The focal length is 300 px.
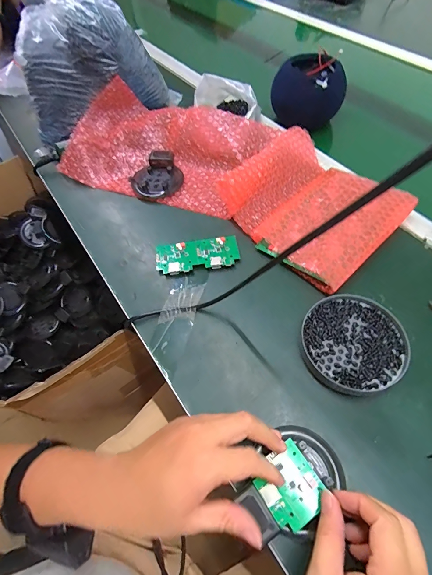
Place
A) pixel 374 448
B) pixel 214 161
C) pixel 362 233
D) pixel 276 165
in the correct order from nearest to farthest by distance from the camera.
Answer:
pixel 374 448
pixel 362 233
pixel 276 165
pixel 214 161

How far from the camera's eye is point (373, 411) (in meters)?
0.32

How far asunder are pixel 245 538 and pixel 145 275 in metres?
0.32

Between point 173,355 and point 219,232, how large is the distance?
0.20 metres

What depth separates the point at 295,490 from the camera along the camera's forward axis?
0.904 ft

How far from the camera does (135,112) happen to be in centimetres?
57.1

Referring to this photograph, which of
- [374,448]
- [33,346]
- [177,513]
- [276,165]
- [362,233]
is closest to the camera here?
[177,513]

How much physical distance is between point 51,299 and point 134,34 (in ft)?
2.06

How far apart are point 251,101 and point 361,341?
43.0 centimetres

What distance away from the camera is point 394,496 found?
0.917ft

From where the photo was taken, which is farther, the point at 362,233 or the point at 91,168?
the point at 91,168

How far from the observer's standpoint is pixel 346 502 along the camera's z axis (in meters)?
0.25

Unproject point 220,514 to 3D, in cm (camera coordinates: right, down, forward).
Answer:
(0.3, 18.0, 24.0)

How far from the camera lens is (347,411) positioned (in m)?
0.32

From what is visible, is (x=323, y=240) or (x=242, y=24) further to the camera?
(x=242, y=24)

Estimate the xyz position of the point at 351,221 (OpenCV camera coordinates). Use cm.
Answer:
(18.7, -9.1, 41.8)

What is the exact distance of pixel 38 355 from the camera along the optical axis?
2.543 feet

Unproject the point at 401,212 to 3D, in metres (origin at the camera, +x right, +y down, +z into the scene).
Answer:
(0.258, -0.105, 0.423)

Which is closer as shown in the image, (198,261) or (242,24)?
(198,261)

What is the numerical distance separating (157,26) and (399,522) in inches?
70.21

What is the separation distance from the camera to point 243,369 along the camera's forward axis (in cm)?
35.3

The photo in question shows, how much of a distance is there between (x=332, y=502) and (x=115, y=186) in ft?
1.76

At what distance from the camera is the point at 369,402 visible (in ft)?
1.06
